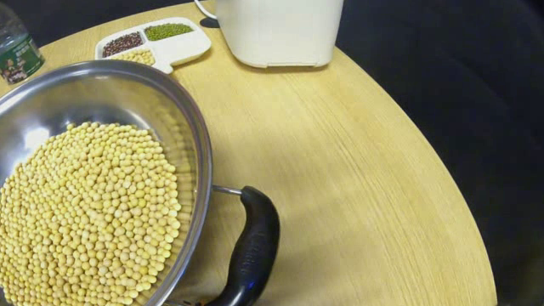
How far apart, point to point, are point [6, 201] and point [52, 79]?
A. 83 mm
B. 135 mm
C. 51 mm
B. 135 mm
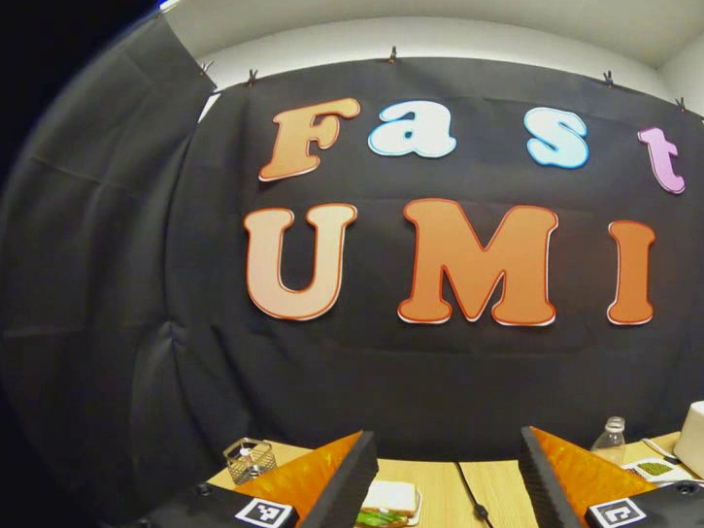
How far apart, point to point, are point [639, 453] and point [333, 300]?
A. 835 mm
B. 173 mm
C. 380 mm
A. 835 mm
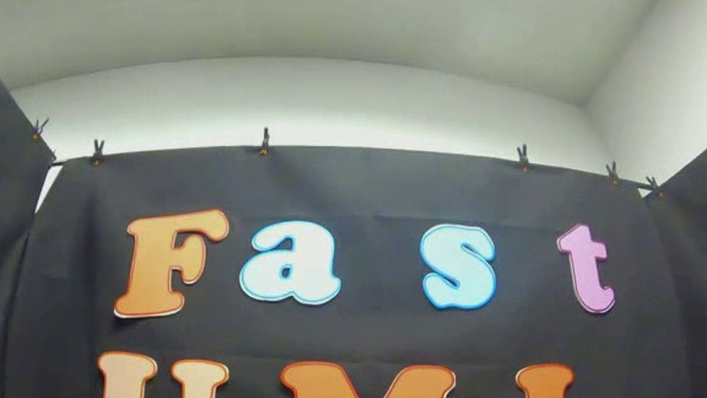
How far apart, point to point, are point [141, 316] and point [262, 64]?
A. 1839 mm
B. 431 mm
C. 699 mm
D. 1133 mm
A. 1839 mm
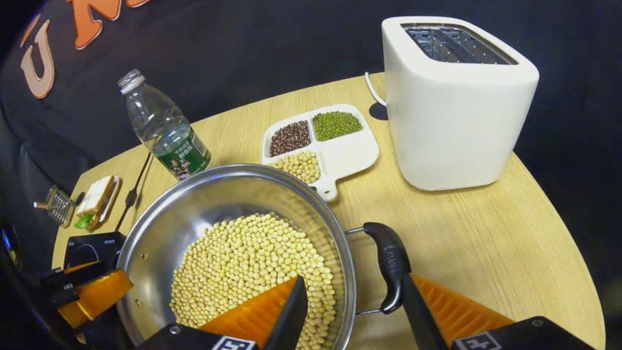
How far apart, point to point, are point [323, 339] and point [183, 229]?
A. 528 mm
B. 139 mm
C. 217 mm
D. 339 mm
C. 217 mm
